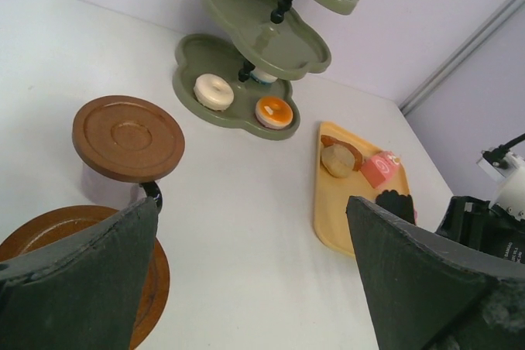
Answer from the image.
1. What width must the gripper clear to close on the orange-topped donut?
7.1 cm
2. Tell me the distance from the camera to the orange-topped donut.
60.5 cm
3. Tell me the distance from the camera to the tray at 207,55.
65.8 cm
